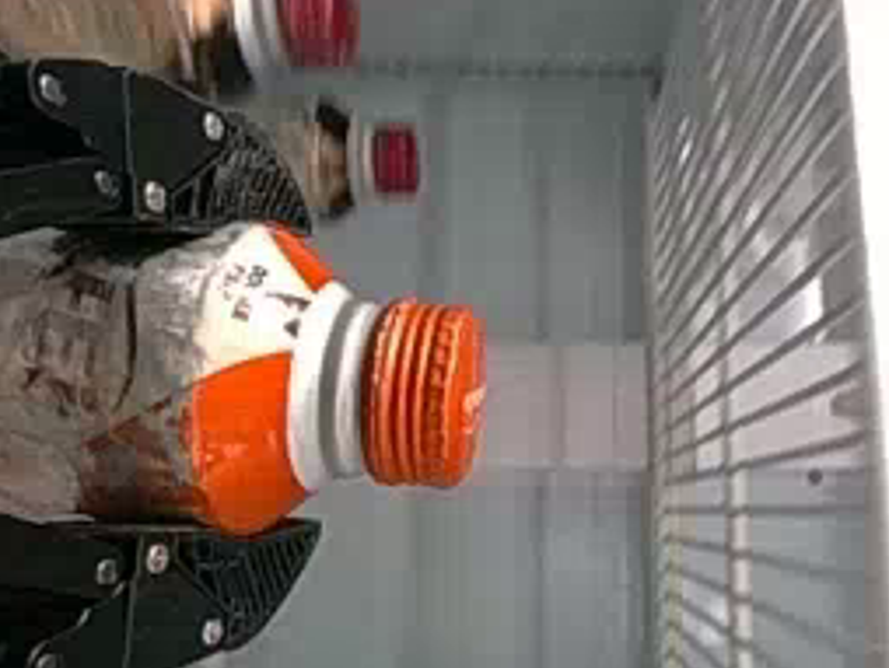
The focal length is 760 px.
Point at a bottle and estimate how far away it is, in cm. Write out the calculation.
Location: (169, 379)
Edge pixels: (203, 239), (203, 522)
Size in pixels = 522 - 239 = 283 px
Real size ≈ 5.2 cm
Distance from the camera = focal length × real size / size in pixels = 760 × 5.2 / 283 = 14.0 cm
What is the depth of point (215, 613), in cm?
13.9
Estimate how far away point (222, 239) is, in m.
0.142
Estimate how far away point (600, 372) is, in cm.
50.3
